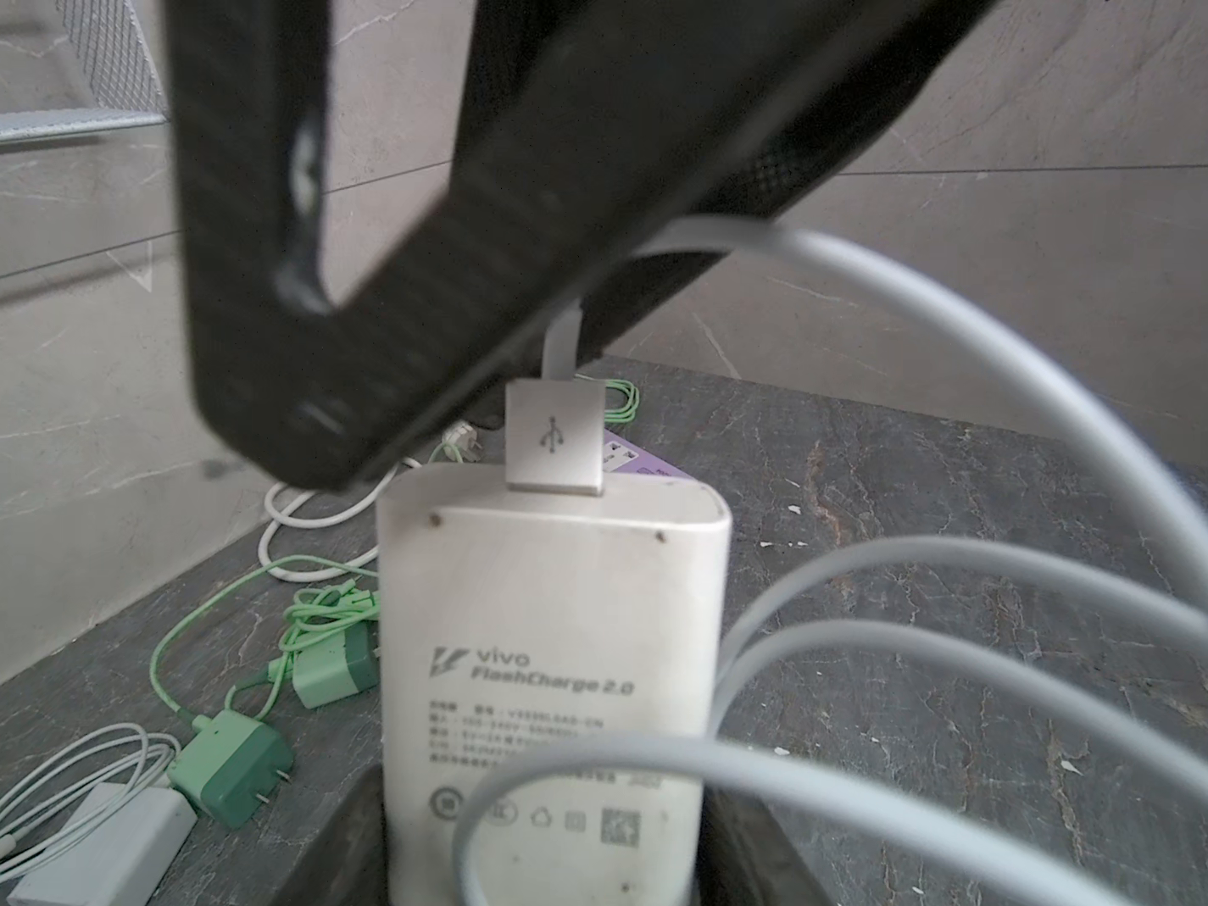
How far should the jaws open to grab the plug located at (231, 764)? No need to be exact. 5 cm.
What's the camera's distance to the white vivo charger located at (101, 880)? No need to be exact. 25 cm.
